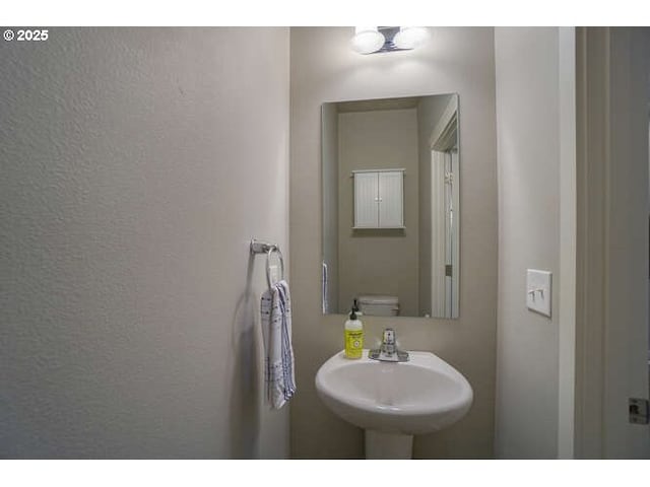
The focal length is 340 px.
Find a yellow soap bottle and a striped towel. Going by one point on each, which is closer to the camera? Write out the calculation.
Yellow soap bottle: at (353, 336), depth ~ 115.9 cm
Striped towel: at (278, 344), depth ~ 90.1 cm
Compare the depths: 90.1 < 115.9
Answer: striped towel
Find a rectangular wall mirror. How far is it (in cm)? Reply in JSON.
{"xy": [390, 207], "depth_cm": 124.7}
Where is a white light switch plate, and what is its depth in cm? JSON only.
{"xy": [538, 291], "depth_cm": 91.3}
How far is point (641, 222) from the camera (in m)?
0.728
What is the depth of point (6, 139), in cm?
46.7
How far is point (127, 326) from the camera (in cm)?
59.2
